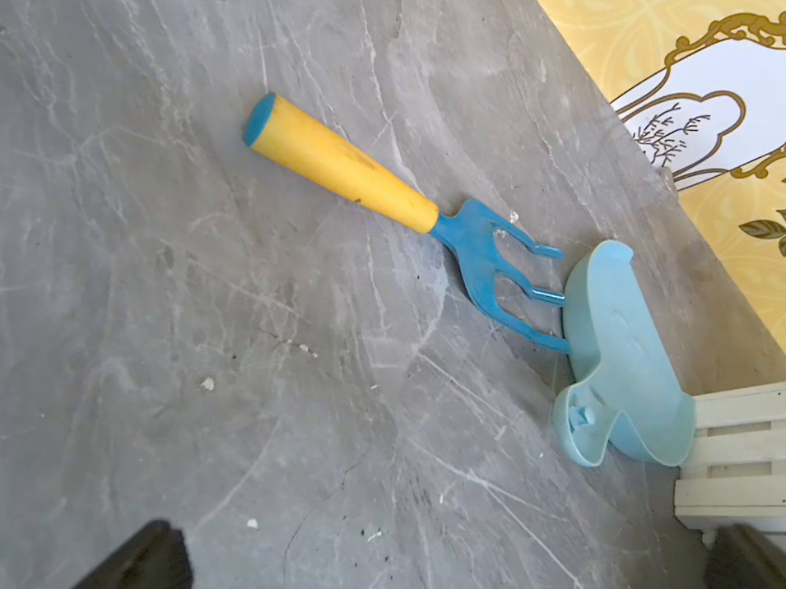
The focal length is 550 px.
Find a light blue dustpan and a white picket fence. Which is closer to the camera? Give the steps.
Light blue dustpan: pixel (597, 412), depth ≈ 31.0 cm
White picket fence: pixel (745, 480), depth ≈ 36.1 cm
Compare the depths: 31.0 < 36.1
Closer to the camera: light blue dustpan
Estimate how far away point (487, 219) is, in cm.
33.6
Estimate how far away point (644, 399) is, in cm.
39.7
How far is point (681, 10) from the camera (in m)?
0.492
